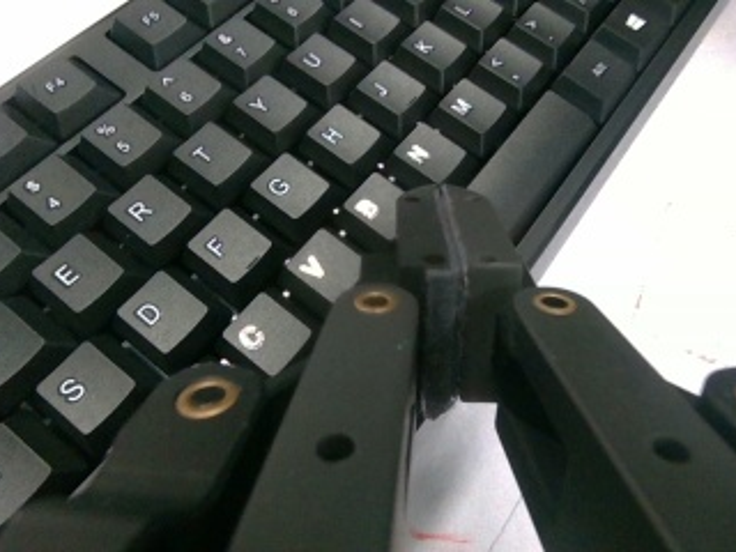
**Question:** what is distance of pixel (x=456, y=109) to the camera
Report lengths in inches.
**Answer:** Roughly 4.9in.

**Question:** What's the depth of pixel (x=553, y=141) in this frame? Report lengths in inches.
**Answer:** 4.9in from the camera.

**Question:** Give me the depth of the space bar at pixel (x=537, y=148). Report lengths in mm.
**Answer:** The camera is 122mm from the space bar at pixel (x=537, y=148).

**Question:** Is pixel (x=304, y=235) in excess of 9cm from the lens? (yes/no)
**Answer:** yes

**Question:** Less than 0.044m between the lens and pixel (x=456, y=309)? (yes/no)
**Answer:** no

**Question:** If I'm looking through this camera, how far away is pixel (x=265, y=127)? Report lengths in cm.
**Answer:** 11.9cm from the camera.

